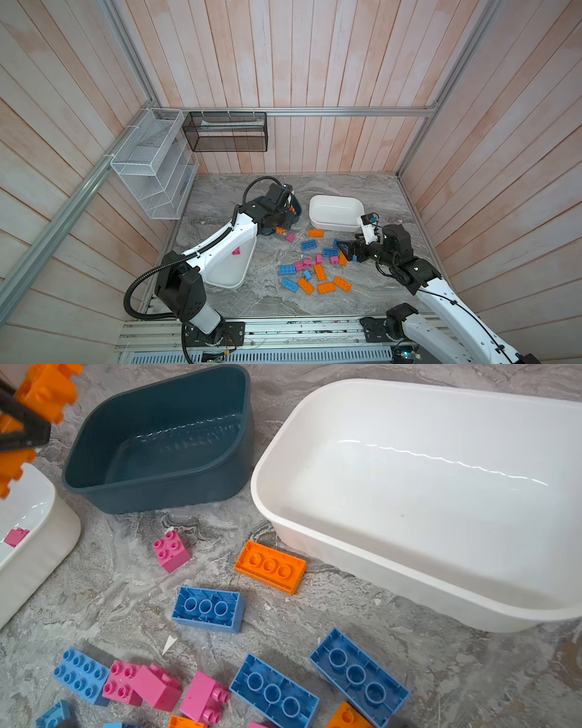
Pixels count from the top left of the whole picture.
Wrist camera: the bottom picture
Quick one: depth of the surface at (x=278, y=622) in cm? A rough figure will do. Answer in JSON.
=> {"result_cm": 29}
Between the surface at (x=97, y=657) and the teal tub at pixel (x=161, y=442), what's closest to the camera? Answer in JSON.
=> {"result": "surface at (x=97, y=657)"}
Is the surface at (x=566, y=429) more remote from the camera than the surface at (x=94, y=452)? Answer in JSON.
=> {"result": false}
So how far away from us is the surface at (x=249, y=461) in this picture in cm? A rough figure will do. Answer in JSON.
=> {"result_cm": 35}
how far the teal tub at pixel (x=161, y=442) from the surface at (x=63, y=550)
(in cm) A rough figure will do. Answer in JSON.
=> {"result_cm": 20}
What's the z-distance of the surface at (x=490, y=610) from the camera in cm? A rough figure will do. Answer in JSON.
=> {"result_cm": 21}
